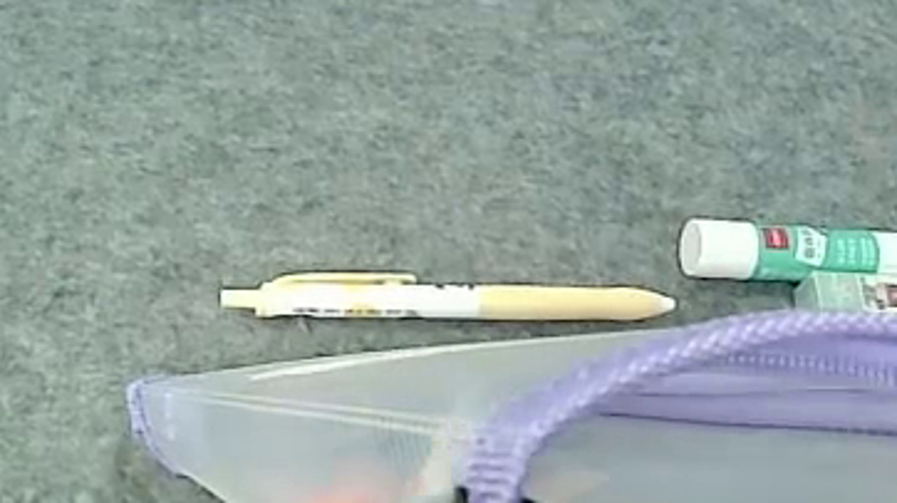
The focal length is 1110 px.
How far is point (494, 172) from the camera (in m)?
0.386
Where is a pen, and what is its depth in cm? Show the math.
Pixel: (325, 293)
Edge pixels: (221, 293), (672, 300)
Apparent size = √((672 - 221)² + (300 - 293)²) = 451 px
True size ≈ 14.5 cm
Distance from the camera = focal length × true size / apparent size = 1110 × 14.5 / 451 = 35.7 cm
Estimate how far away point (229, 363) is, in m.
0.326
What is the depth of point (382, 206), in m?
0.367
